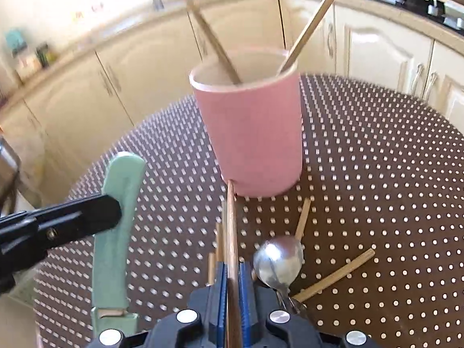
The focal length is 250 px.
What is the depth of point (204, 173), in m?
0.246
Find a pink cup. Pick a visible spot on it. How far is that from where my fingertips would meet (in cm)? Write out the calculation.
Where the fingertips would meet: pixel (235, 274), depth ≈ 12.9 cm
Pink cup: pixel (252, 120), depth ≈ 15.4 cm
Forward = object depth - fingertip depth = 15.4 - 12.9 = 2.5 cm
Right of the fingertips ≈ 1.1 cm
Down from the fingertips ≈ -9.3 cm
Total distance = sqrt(forward^2 + right^2 + down^2) = sqrt(2.5^2 + 1.1^2 + (-9.3)^2) = 9.7 cm
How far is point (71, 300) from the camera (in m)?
0.187
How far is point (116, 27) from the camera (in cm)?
110.4
